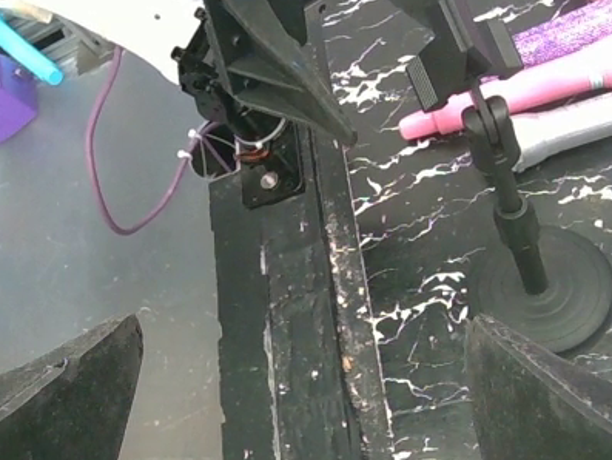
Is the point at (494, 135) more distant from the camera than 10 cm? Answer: Yes.
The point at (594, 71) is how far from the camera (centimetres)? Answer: Approx. 49.8 cm.
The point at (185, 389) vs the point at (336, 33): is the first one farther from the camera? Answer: No.
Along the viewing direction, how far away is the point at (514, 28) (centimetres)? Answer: Approx. 59.3 cm.
